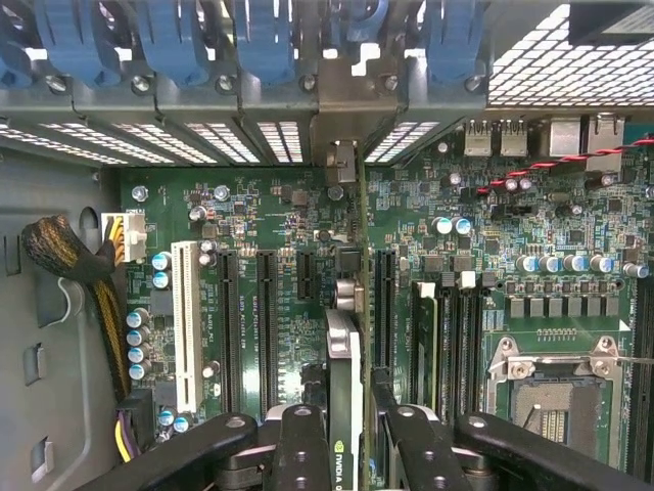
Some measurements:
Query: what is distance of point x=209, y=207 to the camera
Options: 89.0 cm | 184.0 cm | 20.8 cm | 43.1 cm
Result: 20.8 cm
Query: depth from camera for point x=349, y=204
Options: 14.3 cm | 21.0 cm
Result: 21.0 cm
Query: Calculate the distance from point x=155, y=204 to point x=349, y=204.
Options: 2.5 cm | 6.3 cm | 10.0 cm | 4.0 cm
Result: 10.0 cm
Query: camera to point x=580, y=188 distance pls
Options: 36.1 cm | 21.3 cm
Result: 21.3 cm
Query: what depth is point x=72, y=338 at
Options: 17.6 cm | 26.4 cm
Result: 17.6 cm
